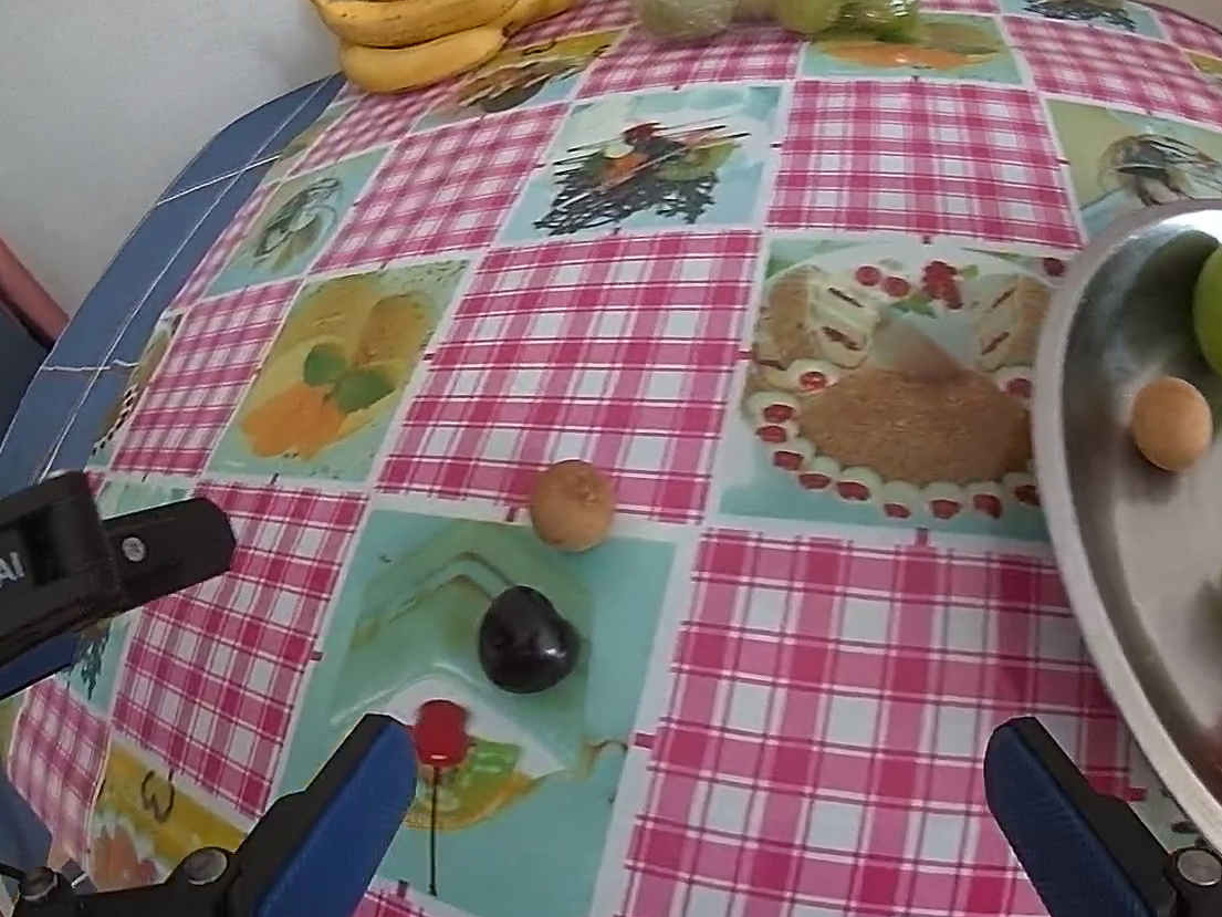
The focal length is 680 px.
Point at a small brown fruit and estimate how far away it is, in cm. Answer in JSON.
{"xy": [573, 506], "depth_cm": 17.8}
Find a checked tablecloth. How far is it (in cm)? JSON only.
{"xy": [844, 655], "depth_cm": 16.5}
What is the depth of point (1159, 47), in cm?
26.4
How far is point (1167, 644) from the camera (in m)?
0.14
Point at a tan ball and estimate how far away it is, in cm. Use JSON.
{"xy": [1172, 425], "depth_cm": 15.0}
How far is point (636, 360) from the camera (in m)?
0.22
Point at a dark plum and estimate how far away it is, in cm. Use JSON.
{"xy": [529, 641], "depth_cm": 16.5}
